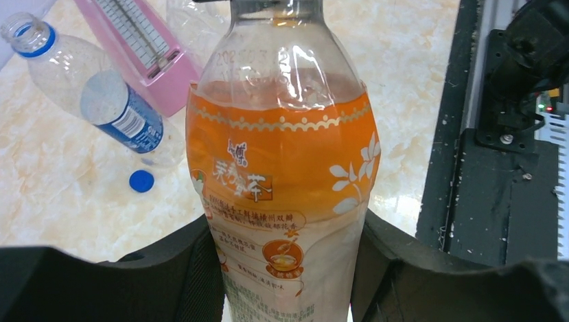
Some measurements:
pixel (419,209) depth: 37.1 cm
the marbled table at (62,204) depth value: 41.2 cm
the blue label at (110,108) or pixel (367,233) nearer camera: pixel (367,233)
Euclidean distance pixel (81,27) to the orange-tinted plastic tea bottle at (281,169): 63.2 cm
